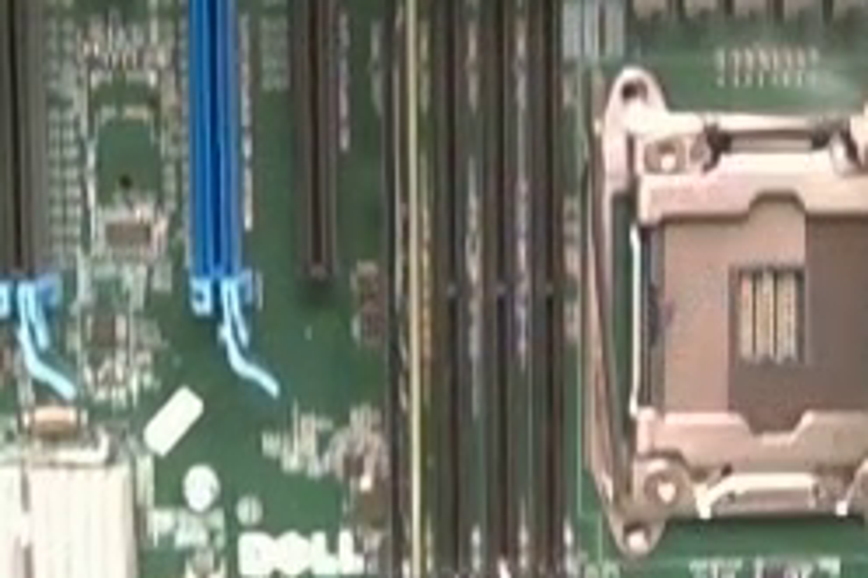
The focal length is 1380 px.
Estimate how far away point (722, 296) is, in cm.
29.2
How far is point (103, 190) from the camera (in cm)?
29.3
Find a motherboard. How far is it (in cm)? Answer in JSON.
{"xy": [145, 148], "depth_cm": 29.2}
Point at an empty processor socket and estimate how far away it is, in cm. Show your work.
Location: (761, 289)
Opposite edges: (762, 115), (768, 518)
Apparent span = √((768 - 762)² + (518 - 115)²) = 403 px
Actual span ≈ 8.5 cm
Depth = focal length · actual span / apparent span = 1380 · 8.5 / 403 = 29.1 cm
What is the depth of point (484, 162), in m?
0.291
